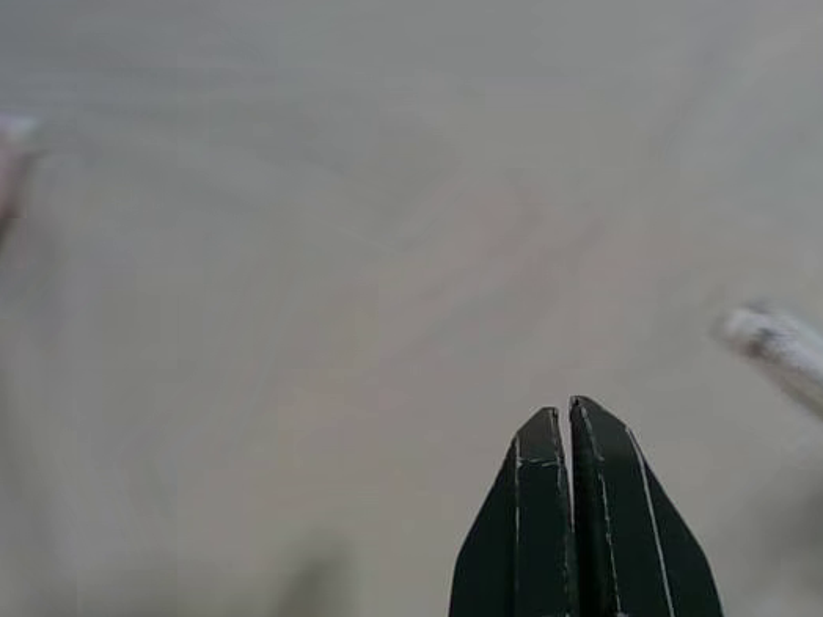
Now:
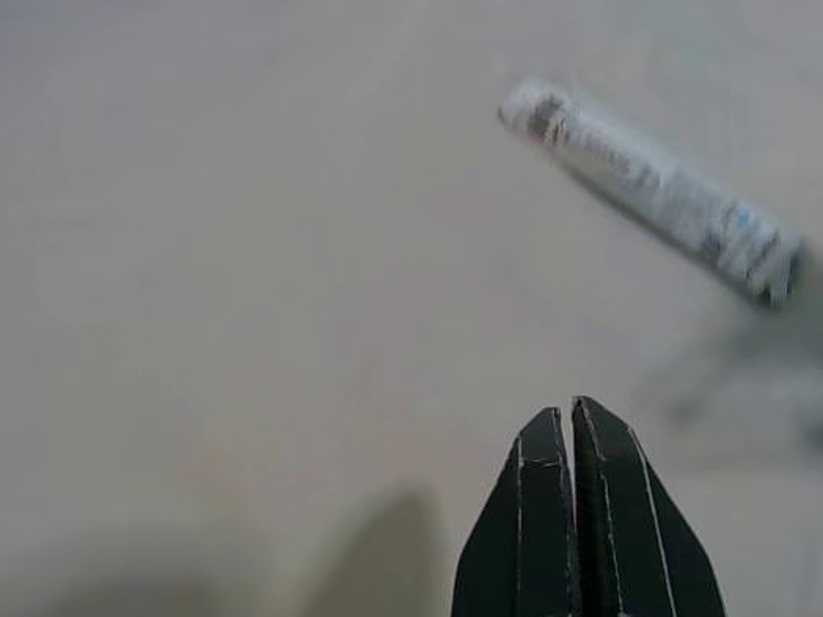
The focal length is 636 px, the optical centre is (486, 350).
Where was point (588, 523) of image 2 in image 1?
on the gripper
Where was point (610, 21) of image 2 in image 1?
[781, 229]
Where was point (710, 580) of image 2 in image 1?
on the gripper
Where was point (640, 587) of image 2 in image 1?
on the gripper
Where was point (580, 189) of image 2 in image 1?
[795, 402]
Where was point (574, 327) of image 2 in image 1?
[816, 528]
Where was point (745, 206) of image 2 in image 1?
out of view
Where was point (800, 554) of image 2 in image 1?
out of view
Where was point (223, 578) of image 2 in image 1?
out of view
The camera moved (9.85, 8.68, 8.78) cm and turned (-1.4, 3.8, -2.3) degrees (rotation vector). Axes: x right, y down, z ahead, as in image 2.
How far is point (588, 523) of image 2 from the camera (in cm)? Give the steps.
In image 1: it moves with the camera, so can't triangulate
Depth: about 7.8 cm
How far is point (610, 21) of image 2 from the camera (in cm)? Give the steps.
In image 1: (781, 229)
Lens distortion: small
Corrected for the turn = (781, 229) rotated by (1.4, -3.8, 2.3) degrees = (737, 227)
Disparity in y = 227 - 21 = 206 px
Pixels from centre = 227 - 350 = -123 px
Depth = (focal length * move down - pixels from centre * move ahead) / disparity = (636 * 8.68 - (-123) * 8.78) / 206 = (5520.48 - (-1079.94)) / 206 = 6600.42 / 206 = 32.0 cm
